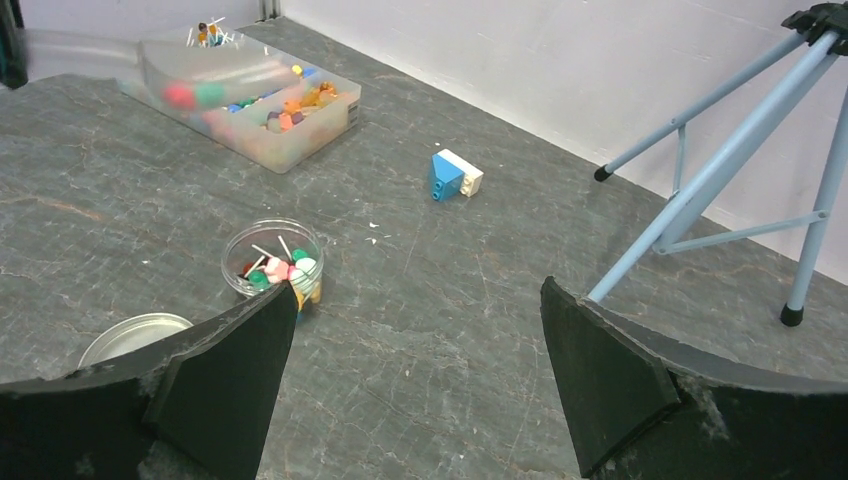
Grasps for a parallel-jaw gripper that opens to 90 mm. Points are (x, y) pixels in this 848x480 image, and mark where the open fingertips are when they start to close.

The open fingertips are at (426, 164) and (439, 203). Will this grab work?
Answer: Yes

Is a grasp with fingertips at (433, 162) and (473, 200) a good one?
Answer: Yes

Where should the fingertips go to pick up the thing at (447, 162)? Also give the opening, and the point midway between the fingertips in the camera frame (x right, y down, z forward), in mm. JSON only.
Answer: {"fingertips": [[426, 167], [470, 199]], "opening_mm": 78, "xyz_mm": [33, -76, 560]}

